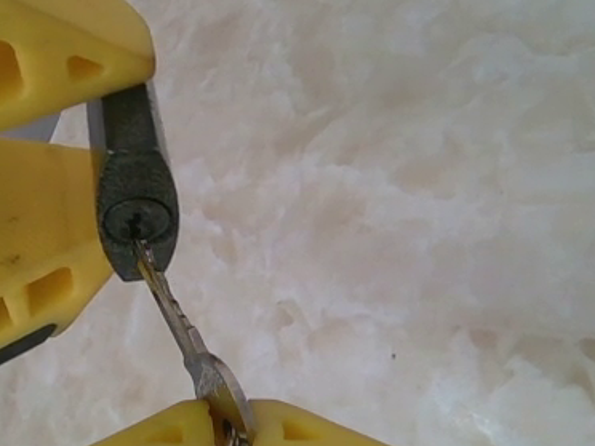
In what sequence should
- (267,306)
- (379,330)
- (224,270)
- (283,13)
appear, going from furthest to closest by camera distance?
(283,13) → (224,270) → (267,306) → (379,330)

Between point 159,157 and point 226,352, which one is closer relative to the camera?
point 159,157

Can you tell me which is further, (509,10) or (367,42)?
(367,42)

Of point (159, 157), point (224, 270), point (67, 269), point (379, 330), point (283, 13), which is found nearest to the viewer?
point (159, 157)

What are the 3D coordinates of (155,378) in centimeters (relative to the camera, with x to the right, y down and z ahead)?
(-7.8, 8.5, 34.3)

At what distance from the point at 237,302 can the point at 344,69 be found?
13.2cm

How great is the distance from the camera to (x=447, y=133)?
0.271m

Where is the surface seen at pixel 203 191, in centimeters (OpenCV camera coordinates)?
(-5.7, -1.9, 37.4)

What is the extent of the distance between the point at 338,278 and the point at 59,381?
23.1cm

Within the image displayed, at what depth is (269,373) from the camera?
29.0 centimetres

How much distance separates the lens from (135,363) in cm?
36.1

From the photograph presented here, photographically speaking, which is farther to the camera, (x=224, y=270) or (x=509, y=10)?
(x=224, y=270)

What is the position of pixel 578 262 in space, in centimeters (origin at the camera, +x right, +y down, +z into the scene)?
(9.1, 1.3, 21.9)

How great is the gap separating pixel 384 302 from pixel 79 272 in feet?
0.535

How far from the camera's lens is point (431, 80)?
28.7cm

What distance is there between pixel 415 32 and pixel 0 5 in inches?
10.07

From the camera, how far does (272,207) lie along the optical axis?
12.92 inches

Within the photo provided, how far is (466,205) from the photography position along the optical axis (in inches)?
10.00

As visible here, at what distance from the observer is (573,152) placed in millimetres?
233

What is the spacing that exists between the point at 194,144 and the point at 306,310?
6.22 inches

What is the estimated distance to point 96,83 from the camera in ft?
0.301

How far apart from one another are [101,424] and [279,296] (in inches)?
5.78

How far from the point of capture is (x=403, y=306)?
0.257 metres
